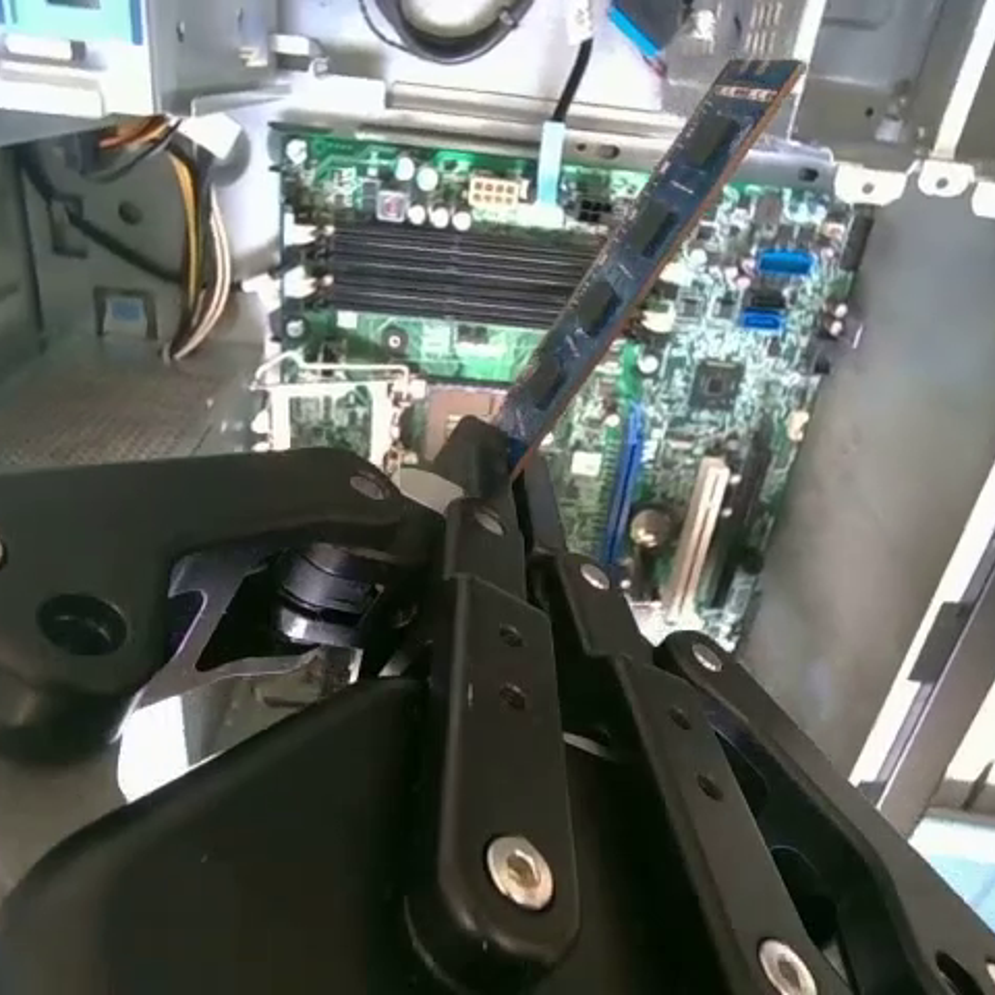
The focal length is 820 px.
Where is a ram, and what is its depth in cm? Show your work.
Position in the image: (643, 253)
Edges: (513, 439), (771, 60)
Apparent size = √((771 − 513)² + (439 − 60)²) = 458 px
True size ≈ 7.6 cm
Distance = focal length × true size ÷ apparent size = 820 × 7.6 ÷ 458 = 13.6 cm
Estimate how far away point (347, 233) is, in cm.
33.2
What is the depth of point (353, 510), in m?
0.11
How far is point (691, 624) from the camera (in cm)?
43.2
